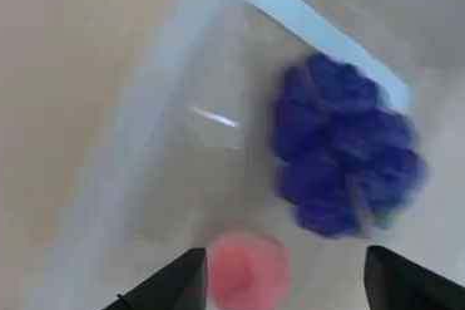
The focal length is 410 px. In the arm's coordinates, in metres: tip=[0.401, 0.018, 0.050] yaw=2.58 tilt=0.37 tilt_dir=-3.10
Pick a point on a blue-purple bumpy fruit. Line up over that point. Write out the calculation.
Blue-purple bumpy fruit: at (347, 144)
Spot straight below the gripper: (228, 219)
Gap right in the image ≈ 0.027 m
Gap up in the image ≈ 0.031 m
Image right, in the arm's axes = (cos(yaw), sin(yaw)) = (cos(2.58), sin(2.58)) = (-0.846, 0.533)
Image up, in the arm's axes = (-sin(yaw), cos(yaw)) = (-0.533, -0.846)
Move = gap right · image right + gap up · image up = 0.027 · (-0.846, 0.533) + 0.031 · (-0.533, -0.846) = (-0.039, -0.012) m
Goal = tip + move = (0.401, 0.018) + (-0.039, -0.012) = (0.362, 0.006) m
Length of the move = √((-0.039)² + (-0.012)²) = 0.041 m
Lined up to begin with (within 0.02 m)? 0.041 ≥ 0.02, so no
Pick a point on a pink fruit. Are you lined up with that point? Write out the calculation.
Pink fruit: at (247, 275)
Spot straight below the gripper: (228, 219)
Gap right in the image ≈ 0.004 m
Gap up in the image ≈ -0.020 m
Image right, in the arm's axes = (cos(yaw), sin(yaw)) = (cos(2.58), sin(2.58)) = (-0.846, 0.533)
Image up, in the arm's axes = (-sin(yaw), cos(yaw)) = (-0.533, -0.846)
Move = gap right · image right + gap up · image up = 0.004 · (-0.846, 0.533) + (-0.020) · (-0.533, -0.846) = (0.007, 0.019) m
Goal = tip + move = (0.401, 0.018) + (0.007, 0.019) = (0.408, 0.037) m
Length of the move = √(0.007² + 0.019²) = 0.02025 m
Lined up (within 0.02 m)? 0.02025 ≥ 0.02, so no
